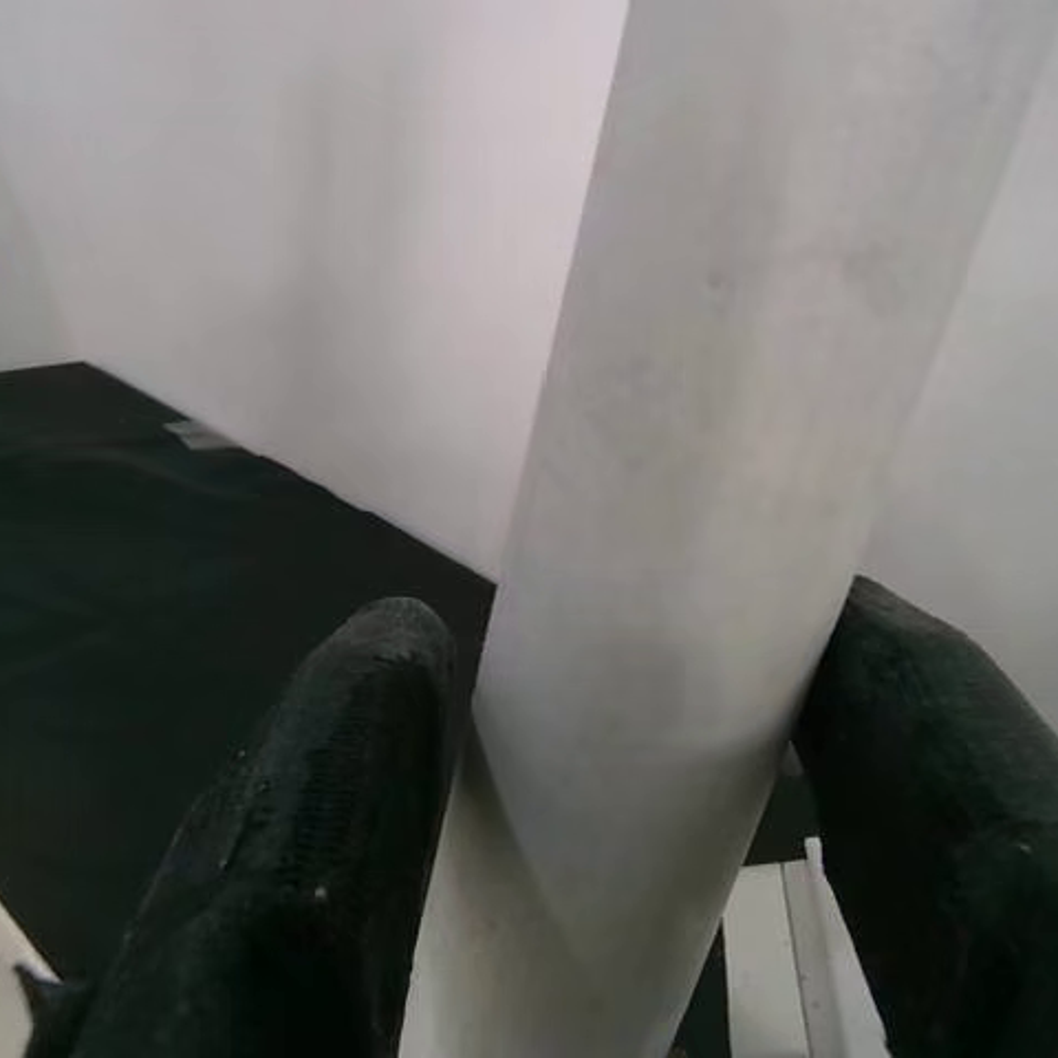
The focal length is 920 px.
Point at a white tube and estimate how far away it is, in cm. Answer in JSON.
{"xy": [801, 153], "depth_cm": 6.1}
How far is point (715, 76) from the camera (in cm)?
6.2
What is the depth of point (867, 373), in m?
0.07
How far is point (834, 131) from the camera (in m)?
0.06
